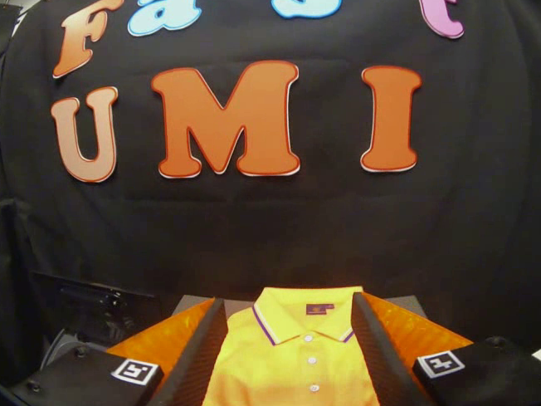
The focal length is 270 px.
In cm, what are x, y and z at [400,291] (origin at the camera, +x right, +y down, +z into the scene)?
(49.7, 40.8, 90.2)

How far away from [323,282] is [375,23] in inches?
40.25

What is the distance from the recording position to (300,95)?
703mm

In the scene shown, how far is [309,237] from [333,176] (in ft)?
0.777

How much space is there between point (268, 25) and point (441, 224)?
960 millimetres

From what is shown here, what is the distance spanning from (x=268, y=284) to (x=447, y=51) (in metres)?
1.136

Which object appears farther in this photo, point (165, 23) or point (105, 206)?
point (105, 206)

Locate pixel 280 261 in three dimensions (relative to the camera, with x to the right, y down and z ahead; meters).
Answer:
(0.033, 0.223, 0.874)

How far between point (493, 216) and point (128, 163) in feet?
4.532

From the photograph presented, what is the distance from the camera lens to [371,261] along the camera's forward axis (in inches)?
33.98

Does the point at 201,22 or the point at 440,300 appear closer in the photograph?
the point at 201,22

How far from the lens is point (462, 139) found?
712mm

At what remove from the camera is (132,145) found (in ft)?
2.556

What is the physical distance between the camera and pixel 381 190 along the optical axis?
2.576 feet

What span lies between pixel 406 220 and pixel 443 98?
0.492 meters

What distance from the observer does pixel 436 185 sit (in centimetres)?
77.0

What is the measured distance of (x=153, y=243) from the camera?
887 mm

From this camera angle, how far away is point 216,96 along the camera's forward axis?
28.13 inches

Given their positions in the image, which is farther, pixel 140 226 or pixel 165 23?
pixel 140 226

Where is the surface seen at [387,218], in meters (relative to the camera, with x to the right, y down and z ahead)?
(0.381, 0.064, 0.814)

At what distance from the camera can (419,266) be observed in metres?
0.863
